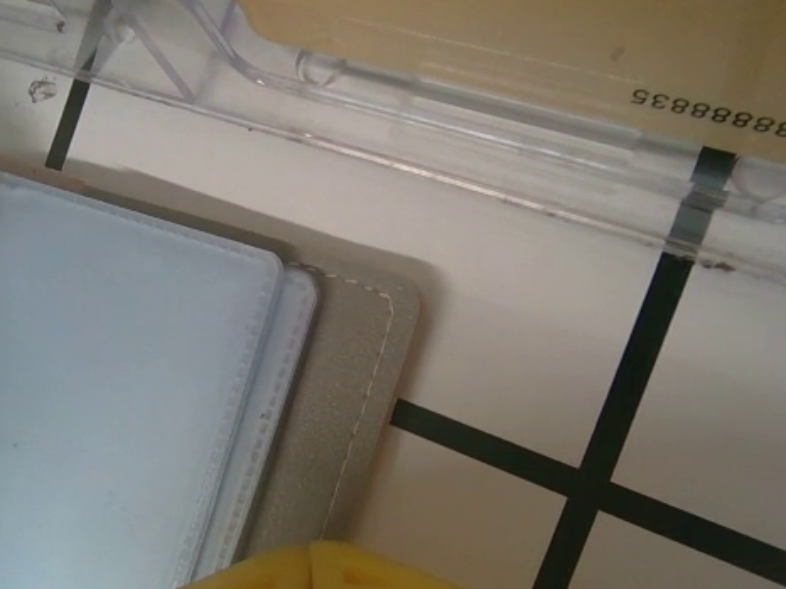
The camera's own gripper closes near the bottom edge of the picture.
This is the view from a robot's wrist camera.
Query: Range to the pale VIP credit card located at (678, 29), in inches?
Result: About 3 in.
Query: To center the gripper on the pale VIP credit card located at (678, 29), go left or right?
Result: Right!
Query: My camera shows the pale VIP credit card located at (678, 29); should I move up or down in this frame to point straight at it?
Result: Up from the camera's view.
